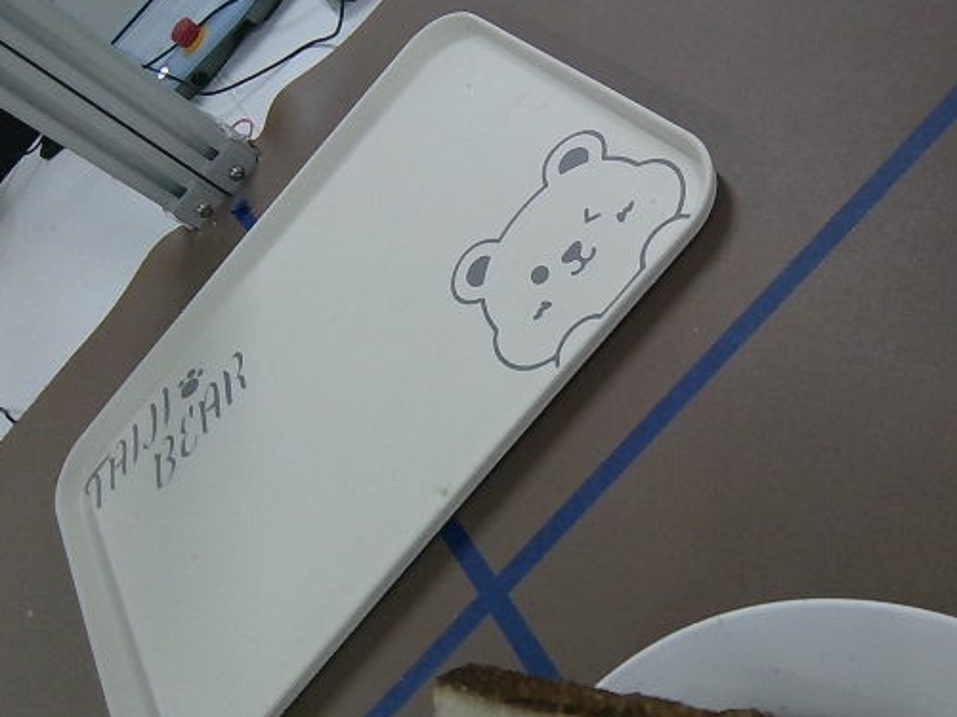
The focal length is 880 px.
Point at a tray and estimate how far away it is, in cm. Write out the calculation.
Position in the image: (480, 220)
Opposite edges: (98, 667), (596, 85)
Size in pixels = √((596 − 98)² + (667 − 85)²) = 766 px
Actual size ≈ 38.7 cm
Distance from the camera = focal length × actual size ÷ size in pixels = 880 × 38.7 ÷ 766 = 44.5 cm
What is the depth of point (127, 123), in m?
0.528
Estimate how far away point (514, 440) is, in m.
0.367
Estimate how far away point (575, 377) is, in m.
0.373
